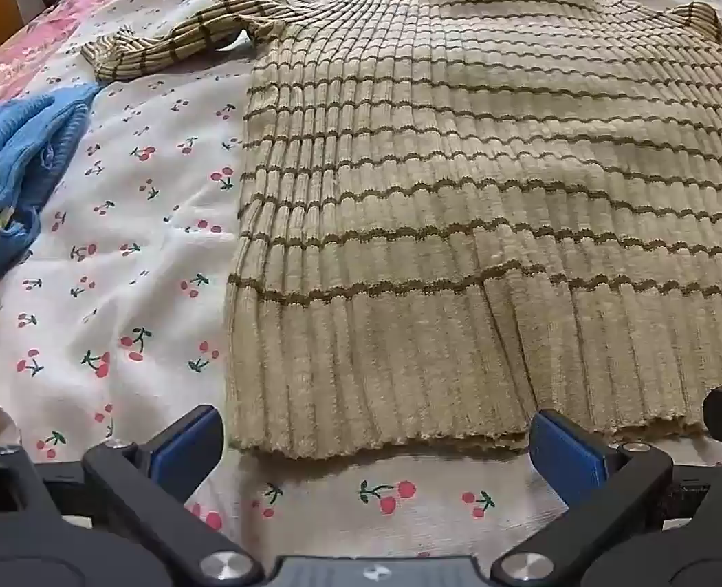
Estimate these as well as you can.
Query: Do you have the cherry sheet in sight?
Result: yes
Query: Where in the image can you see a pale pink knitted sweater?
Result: not in the image
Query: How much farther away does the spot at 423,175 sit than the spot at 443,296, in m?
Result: 0.039
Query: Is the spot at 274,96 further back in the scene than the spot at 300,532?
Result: yes
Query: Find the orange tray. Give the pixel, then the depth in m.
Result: orange tray not found
